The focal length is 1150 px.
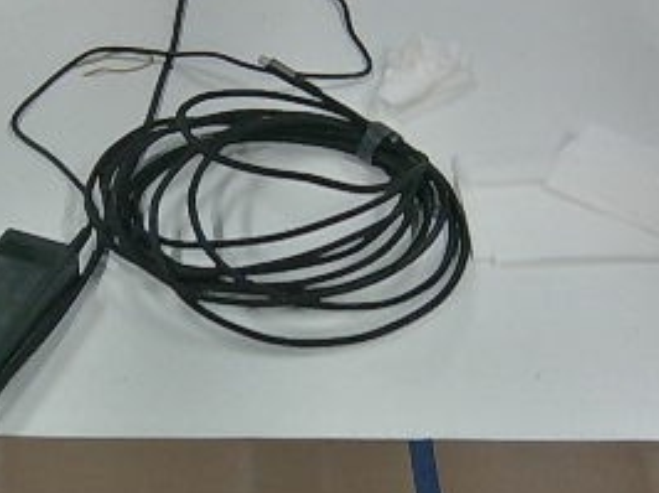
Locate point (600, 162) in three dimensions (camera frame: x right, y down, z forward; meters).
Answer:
(0.174, -0.054, 0.760)

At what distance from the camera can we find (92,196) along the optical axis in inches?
27.75

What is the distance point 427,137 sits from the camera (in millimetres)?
773

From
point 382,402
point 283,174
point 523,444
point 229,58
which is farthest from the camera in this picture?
point 229,58

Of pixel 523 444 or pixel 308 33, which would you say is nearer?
pixel 523 444

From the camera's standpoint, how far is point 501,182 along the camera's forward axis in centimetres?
74.1

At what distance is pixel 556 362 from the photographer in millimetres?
631

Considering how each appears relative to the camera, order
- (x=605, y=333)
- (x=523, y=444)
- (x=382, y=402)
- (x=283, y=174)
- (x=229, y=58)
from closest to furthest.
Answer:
(x=523, y=444) → (x=382, y=402) → (x=605, y=333) → (x=283, y=174) → (x=229, y=58)

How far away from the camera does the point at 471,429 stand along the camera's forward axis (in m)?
0.59

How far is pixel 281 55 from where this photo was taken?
83.7 centimetres

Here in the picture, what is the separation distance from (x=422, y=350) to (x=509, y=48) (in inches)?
12.16

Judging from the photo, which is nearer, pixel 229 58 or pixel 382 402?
pixel 382 402

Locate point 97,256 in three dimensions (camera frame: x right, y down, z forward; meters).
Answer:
(-0.135, 0.006, 0.661)

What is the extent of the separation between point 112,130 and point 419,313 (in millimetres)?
253

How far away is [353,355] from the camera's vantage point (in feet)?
2.06

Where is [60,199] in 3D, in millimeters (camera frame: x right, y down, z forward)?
(-168, -30, 706)

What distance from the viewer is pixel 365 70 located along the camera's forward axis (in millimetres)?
827

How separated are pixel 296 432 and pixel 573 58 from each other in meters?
0.40

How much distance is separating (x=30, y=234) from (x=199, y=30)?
0.27 metres

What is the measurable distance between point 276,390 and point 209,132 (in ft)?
0.72

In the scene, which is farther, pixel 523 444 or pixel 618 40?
pixel 618 40

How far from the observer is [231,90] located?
77.4 cm

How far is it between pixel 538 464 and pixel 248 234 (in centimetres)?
26.8
